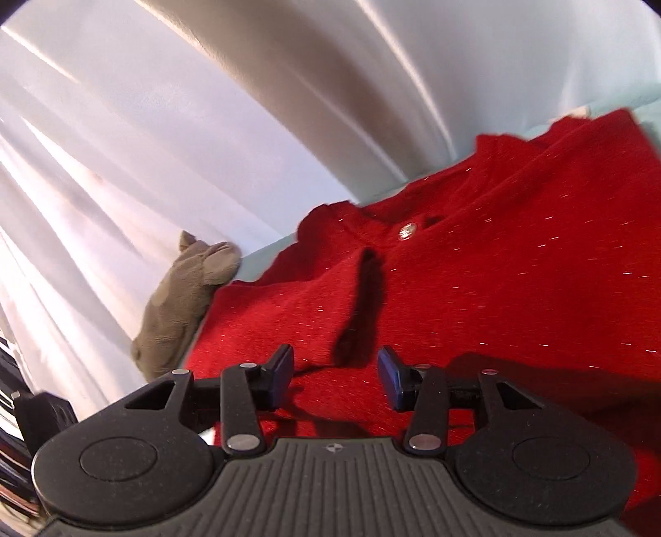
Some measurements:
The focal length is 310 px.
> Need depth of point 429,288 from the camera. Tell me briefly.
Looks like 22.0 centimetres.
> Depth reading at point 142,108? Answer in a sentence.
That's 33.0 centimetres.
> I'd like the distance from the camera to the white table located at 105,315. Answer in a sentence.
I'd need a view that shows the white table, and this one doesn't.
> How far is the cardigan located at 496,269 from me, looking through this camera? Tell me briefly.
Approximately 18.8 centimetres.
